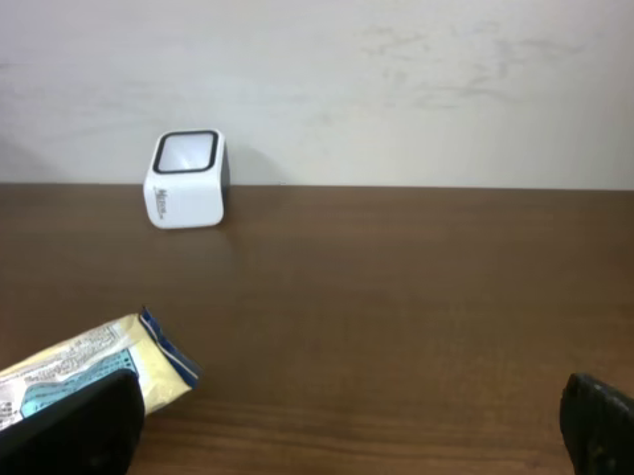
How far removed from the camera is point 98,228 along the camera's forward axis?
555 mm

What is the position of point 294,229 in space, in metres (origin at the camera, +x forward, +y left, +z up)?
(0.522, 0.026, 0.010)

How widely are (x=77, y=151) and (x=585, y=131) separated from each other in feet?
2.38

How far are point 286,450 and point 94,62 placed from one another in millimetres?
564

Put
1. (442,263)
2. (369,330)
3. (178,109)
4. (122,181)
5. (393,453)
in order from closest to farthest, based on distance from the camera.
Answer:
(393,453)
(369,330)
(442,263)
(178,109)
(122,181)

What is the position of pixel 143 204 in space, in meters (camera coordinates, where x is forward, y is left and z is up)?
(0.614, 0.239, 0.046)

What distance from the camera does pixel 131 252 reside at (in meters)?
0.50

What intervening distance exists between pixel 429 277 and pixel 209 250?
0.24 m

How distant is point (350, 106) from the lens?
571 mm

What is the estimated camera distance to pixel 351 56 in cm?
53.9

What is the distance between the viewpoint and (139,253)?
0.50 meters

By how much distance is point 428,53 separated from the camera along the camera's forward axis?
522mm

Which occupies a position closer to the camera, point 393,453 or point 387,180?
point 393,453

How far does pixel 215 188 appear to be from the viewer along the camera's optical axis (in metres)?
0.52

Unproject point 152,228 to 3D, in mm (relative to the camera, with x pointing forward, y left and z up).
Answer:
(547, 201, 11)

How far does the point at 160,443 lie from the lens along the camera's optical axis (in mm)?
282

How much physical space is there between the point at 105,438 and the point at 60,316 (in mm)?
373

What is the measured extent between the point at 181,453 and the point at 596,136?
590mm

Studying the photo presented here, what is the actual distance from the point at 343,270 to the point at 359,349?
115mm

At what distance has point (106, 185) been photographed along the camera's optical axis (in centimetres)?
68.1

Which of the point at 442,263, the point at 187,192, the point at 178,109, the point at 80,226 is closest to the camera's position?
the point at 442,263

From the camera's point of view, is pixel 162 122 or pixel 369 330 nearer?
pixel 369 330

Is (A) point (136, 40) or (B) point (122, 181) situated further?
(B) point (122, 181)
